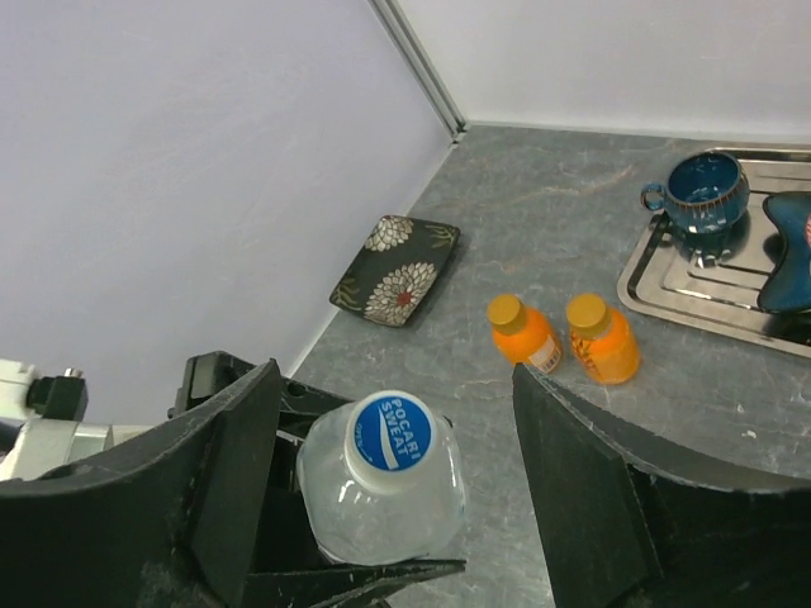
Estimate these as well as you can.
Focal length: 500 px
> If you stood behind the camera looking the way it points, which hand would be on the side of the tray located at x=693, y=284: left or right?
right
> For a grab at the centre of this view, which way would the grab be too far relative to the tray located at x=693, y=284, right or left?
left
